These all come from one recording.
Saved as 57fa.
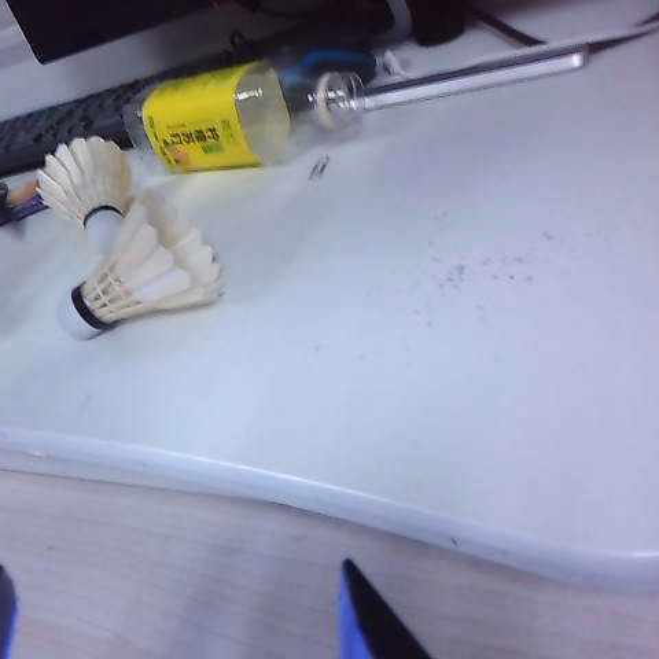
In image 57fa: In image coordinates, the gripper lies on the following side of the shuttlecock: right.
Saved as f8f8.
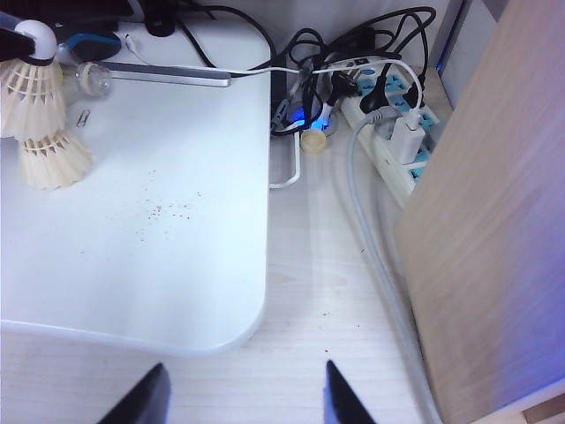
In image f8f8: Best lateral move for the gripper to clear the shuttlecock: right.
